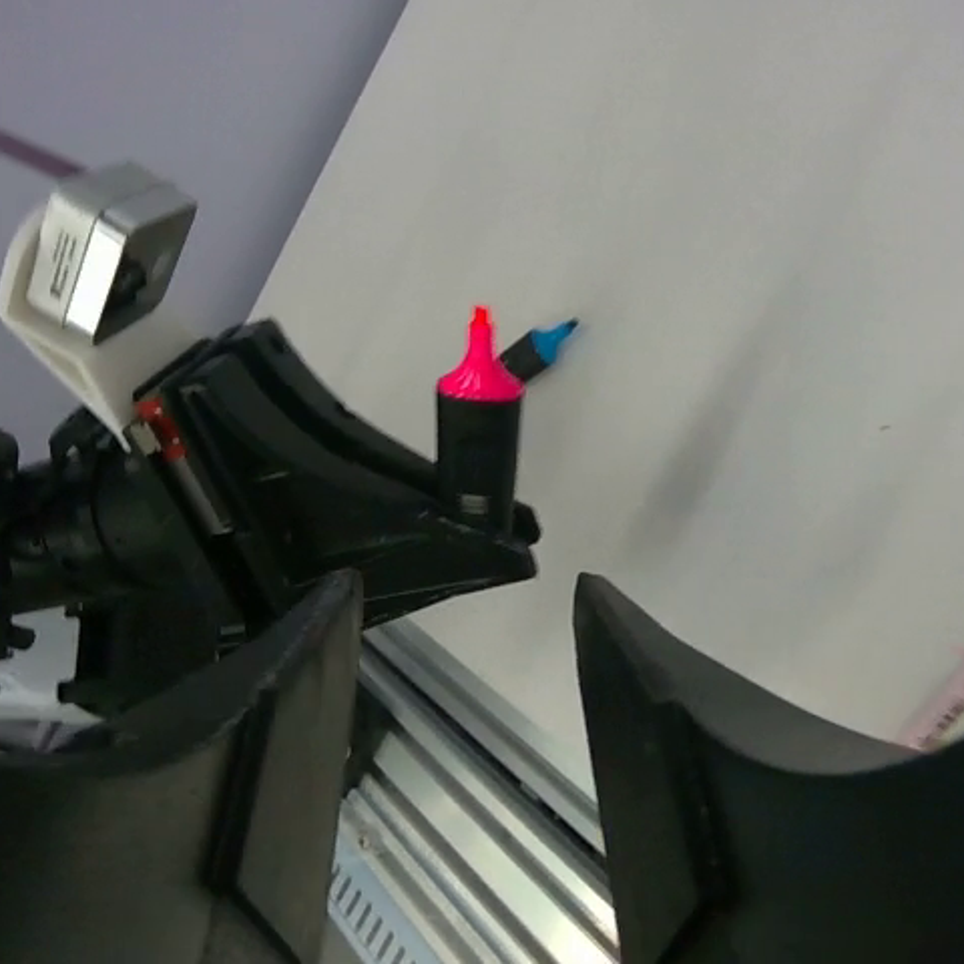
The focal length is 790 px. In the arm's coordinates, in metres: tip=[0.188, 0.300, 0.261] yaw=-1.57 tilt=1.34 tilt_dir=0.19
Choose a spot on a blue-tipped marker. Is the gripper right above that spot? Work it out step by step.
Blue-tipped marker: at (537, 350)
Going straight down, the gripper lands at: (848, 716)
Offset right in the picture ~ -0.131 m
Offset up in the picture ~ 0.221 m
Picture right, in the arm's axes = (cos(yaw), sin(yaw)) = (cos(-1.57), sin(-1.57)) = (0.001, -1.000)
Picture up, in the arm's axes = (-sin(yaw), cos(yaw)) = (1.000, 0.001)
Move = offset right * picture right + offset up * picture up = -0.131 * (0.001, -1.000) + 0.221 * (1.000, 0.001) = (0.221, 0.131) m
New position = tip + move = (0.188, 0.300) + (0.221, 0.131) = (0.409, 0.431) m
Length of the move = sqrt(0.221**2 + 0.131**2) = 0.257 m
Lined up (within 0.02 m)? 0.257 >= 0.02, so no
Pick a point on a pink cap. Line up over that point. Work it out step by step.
Pink cap: at (478, 380)
Going straight down, the gripper lands at: (848, 716)
Offset right in the picture ~ -0.035 m
Offset up in the picture ~ 0.082 m
Picture right, in the arm's axes = (cos(yaw), sin(yaw)) = (cos(-1.57), sin(-1.57)) = (0.001, -1.000)
Picture up, in the arm's axes = (-sin(yaw), cos(yaw)) = (1.000, 0.001)
Move = offset right * picture right + offset up * picture up = -0.035 * (0.001, -1.000) + 0.082 * (1.000, 0.001) = (0.082, 0.035) m
New position = tip + move = (0.188, 0.300) + (0.082, 0.035) = (0.270, 0.335) m
Length of the move = sqrt(0.082**2 + 0.035**2) = 0.089 m
Lined up to begin with (within 0.02 m)? 0.089 >= 0.02, so no
